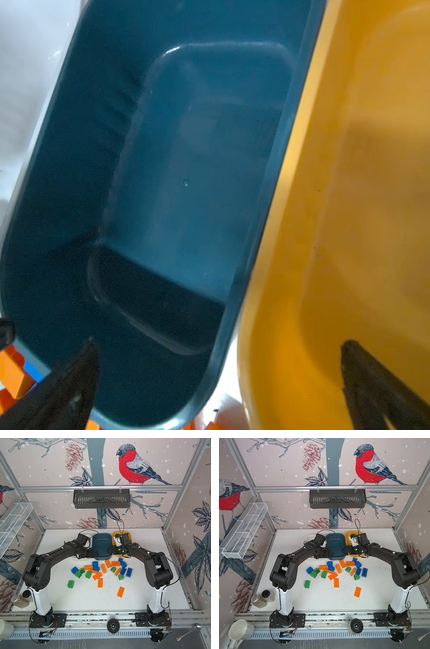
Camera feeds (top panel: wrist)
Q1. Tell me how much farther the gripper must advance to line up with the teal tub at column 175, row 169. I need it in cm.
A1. about 12.7 cm

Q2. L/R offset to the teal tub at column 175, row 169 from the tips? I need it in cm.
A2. left: 3.4 cm

